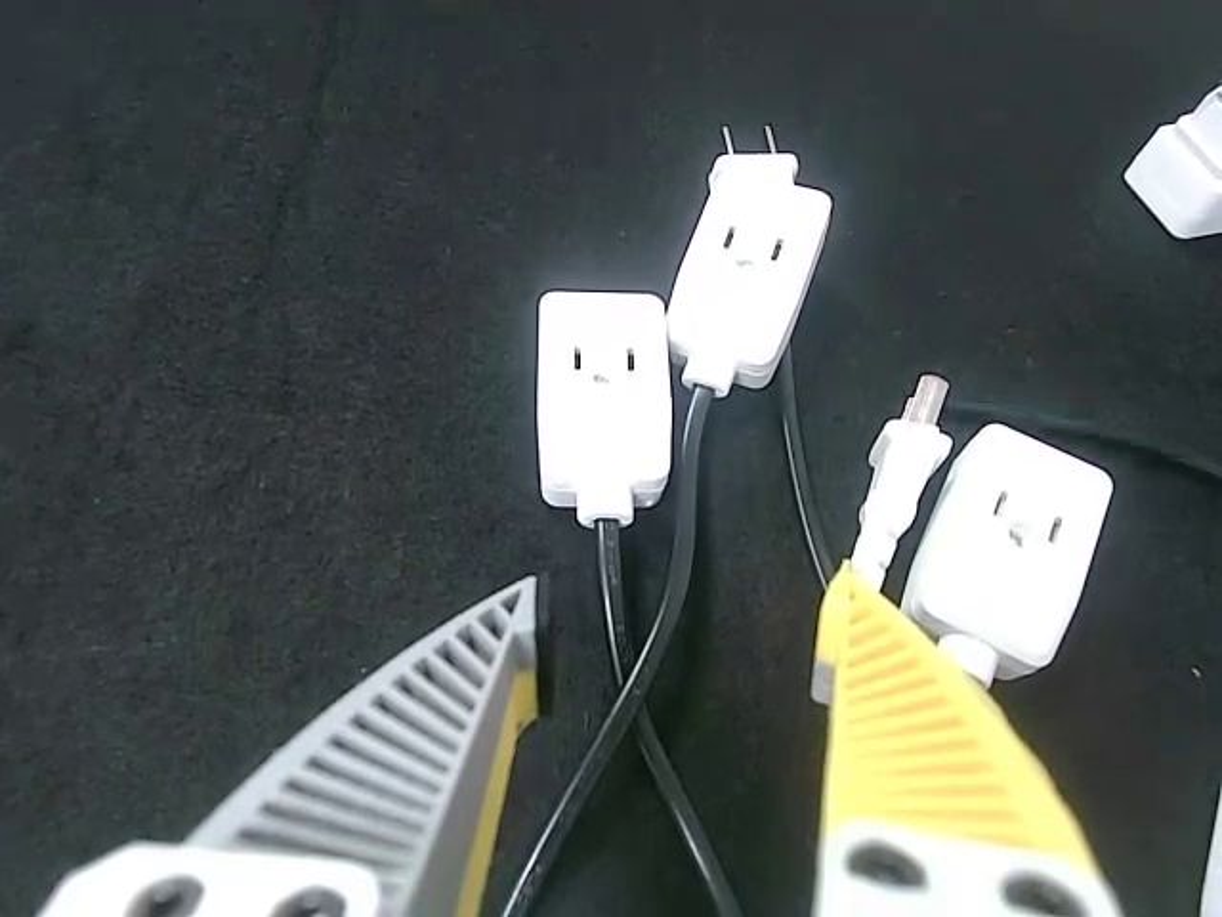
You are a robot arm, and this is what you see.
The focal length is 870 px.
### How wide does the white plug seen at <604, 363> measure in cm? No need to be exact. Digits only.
3

